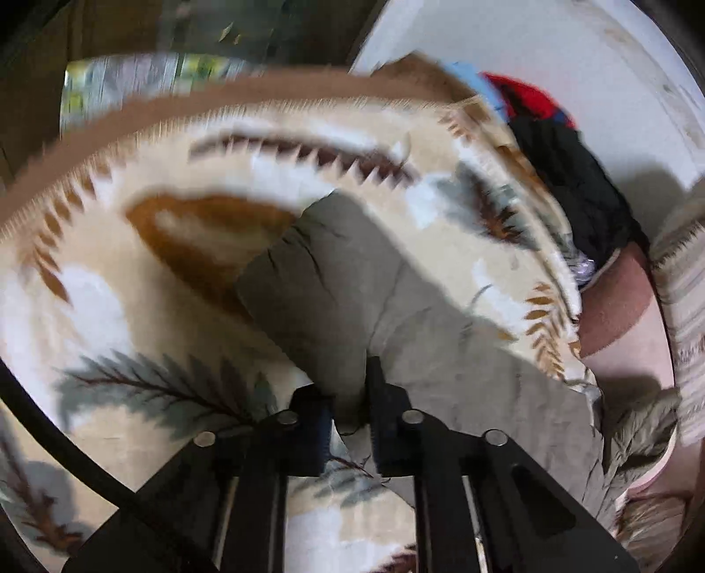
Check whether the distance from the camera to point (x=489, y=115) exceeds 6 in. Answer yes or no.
Yes

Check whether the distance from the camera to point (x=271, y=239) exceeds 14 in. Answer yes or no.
No

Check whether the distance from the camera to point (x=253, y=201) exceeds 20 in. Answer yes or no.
No

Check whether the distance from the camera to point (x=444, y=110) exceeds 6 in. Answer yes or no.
Yes

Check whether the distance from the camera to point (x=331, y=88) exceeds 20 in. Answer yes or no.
No

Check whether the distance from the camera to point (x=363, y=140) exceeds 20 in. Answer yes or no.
No

